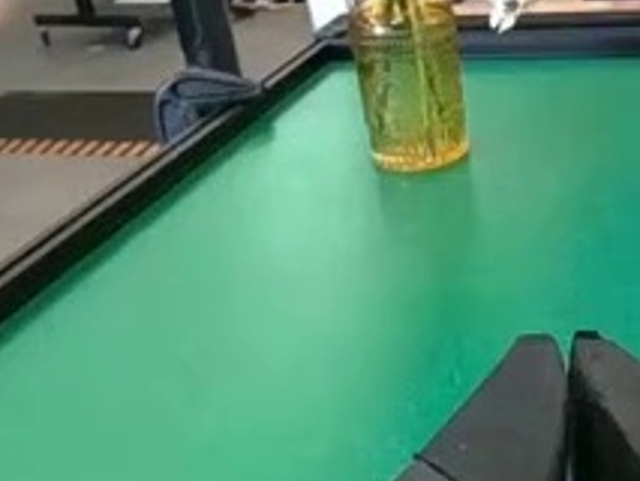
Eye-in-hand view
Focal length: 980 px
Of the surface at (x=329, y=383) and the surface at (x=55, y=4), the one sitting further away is the surface at (x=55, y=4).
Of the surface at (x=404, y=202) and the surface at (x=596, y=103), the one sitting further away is the surface at (x=596, y=103).
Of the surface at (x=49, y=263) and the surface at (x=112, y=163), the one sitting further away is the surface at (x=112, y=163).
